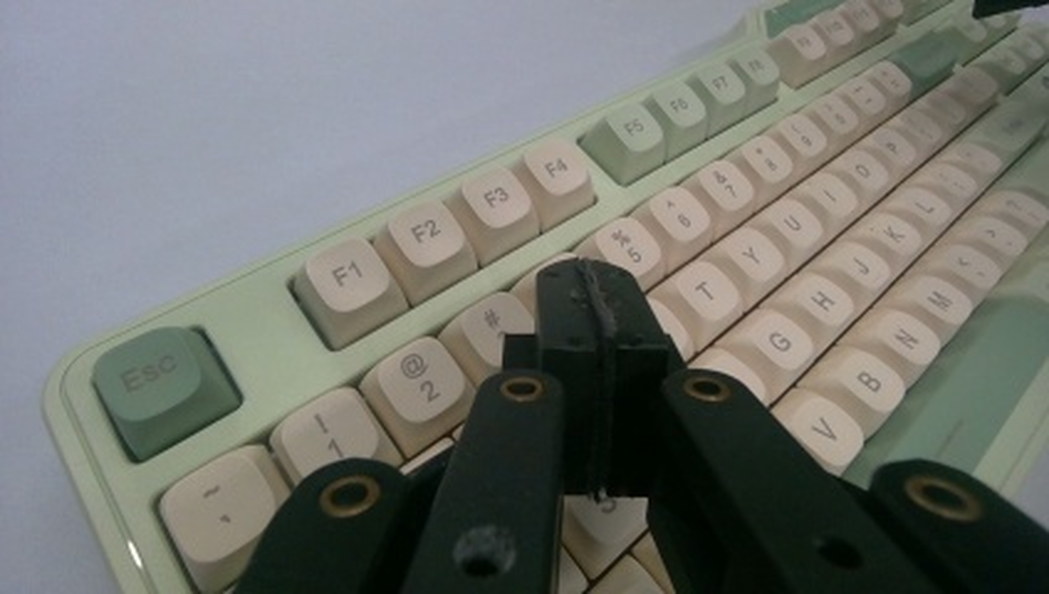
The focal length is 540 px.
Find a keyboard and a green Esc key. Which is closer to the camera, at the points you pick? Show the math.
Keyboard: at (807, 184), depth ≈ 15.1 cm
Green Esc key: at (162, 379), depth ≈ 9.1 cm
Depths: 9.1 < 15.1
Closer: green Esc key
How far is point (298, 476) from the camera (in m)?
0.089
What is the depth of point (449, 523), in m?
0.051
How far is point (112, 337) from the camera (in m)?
0.103
